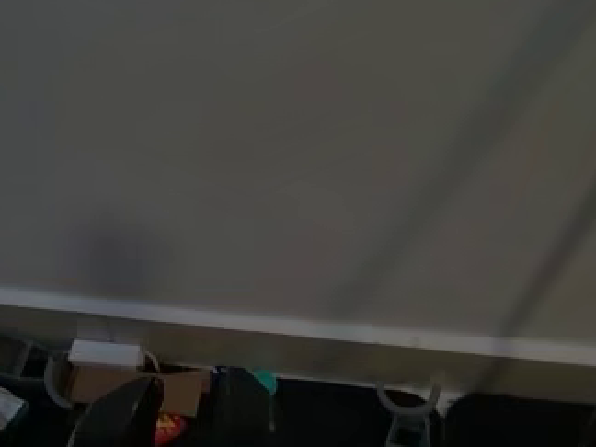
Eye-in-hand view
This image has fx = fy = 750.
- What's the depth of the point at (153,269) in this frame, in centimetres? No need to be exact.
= 70
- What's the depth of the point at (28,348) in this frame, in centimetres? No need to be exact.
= 81
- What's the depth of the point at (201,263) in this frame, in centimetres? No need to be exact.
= 68
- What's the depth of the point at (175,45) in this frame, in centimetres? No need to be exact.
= 48
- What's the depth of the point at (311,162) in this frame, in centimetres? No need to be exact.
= 56
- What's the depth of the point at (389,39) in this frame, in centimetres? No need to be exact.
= 47
